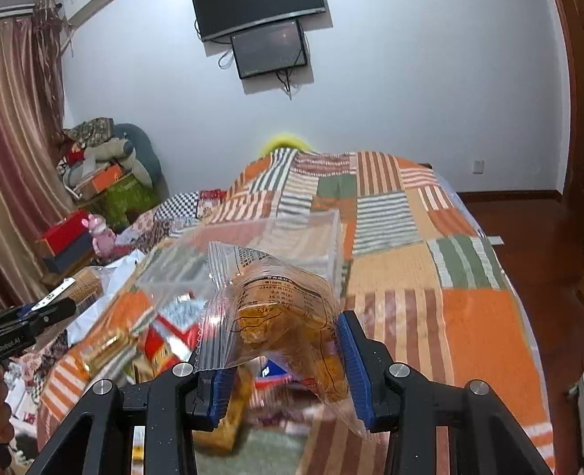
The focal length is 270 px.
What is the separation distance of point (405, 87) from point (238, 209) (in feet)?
4.210

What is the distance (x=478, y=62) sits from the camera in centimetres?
111.6

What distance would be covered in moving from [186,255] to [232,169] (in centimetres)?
135.0

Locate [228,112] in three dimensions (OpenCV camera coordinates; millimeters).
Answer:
(-385, -774, 1549)

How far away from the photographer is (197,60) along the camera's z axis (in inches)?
54.09

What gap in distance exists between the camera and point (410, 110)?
54.87 inches

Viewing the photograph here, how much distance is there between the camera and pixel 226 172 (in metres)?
1.765

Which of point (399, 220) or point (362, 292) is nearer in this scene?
point (362, 292)

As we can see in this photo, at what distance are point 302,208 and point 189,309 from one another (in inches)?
18.96

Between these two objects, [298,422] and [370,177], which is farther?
[370,177]

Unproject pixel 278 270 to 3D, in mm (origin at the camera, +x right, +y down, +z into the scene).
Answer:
(-6, 13, 110)

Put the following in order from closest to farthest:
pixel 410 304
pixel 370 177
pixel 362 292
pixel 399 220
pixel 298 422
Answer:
pixel 298 422 < pixel 410 304 < pixel 362 292 < pixel 399 220 < pixel 370 177

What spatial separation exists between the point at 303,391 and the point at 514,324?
9.69 inches

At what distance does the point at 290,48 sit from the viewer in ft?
4.051

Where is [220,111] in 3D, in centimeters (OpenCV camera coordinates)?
(-44.0, -78.6, 154.8)

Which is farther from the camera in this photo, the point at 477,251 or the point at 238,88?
the point at 238,88

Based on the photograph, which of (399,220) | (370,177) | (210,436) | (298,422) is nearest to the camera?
(210,436)

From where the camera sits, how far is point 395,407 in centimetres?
6.1

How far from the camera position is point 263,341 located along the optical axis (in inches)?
3.64

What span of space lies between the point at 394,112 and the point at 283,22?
814mm

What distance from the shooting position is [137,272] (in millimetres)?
506

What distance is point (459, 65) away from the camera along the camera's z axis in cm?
116.8

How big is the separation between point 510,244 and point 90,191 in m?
2.460
